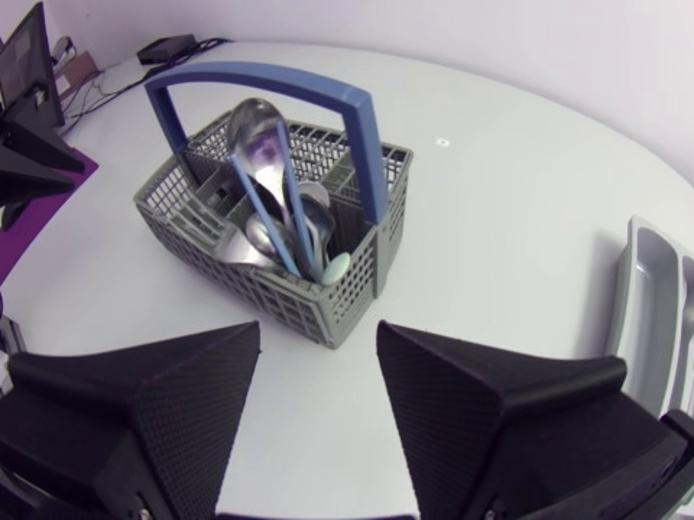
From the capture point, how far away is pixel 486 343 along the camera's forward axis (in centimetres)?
28.3

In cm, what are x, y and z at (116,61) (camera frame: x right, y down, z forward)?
(-124.9, -108.6, 122.1)

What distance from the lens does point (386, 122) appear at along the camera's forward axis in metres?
0.475

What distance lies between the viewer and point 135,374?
0.165ft

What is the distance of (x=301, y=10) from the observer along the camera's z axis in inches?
24.93

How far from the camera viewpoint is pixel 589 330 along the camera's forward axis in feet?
0.894

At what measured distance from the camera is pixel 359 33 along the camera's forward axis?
62.5 centimetres

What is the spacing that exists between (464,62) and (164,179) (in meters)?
0.608

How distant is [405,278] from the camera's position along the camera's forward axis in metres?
0.329

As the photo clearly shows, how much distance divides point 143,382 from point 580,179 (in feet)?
1.716

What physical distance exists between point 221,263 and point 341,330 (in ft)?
0.369

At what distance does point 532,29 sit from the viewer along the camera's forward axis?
421mm

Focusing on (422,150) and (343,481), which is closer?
(343,481)

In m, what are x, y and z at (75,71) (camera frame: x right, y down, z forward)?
(-1.685, -1.176, 1.269)

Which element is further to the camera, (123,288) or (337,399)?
(123,288)

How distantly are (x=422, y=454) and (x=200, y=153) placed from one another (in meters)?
0.304

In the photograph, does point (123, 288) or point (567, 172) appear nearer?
point (123, 288)

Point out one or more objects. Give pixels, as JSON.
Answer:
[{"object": "basket", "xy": [271, 217]}, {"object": "organizer", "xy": [683, 318]}]
